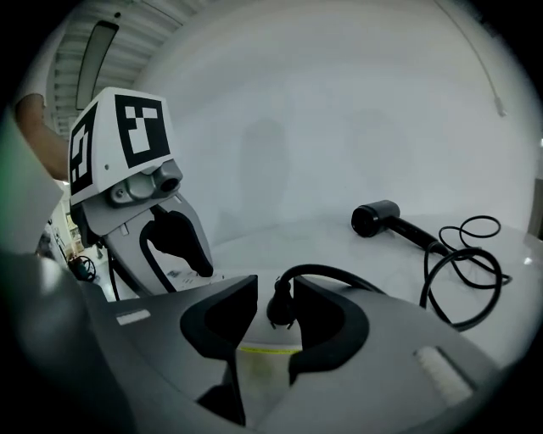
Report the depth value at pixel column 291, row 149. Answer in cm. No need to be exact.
Roughly 39 cm from the viewpoint.

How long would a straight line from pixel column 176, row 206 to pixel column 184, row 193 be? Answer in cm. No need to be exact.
60 cm

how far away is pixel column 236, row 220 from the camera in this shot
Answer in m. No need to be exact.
Maybe 0.51 m.

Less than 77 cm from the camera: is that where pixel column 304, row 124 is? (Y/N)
Y

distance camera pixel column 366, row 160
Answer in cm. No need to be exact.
The camera is 32 cm from pixel column 366, row 160.

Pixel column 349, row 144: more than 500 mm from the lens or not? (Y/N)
N

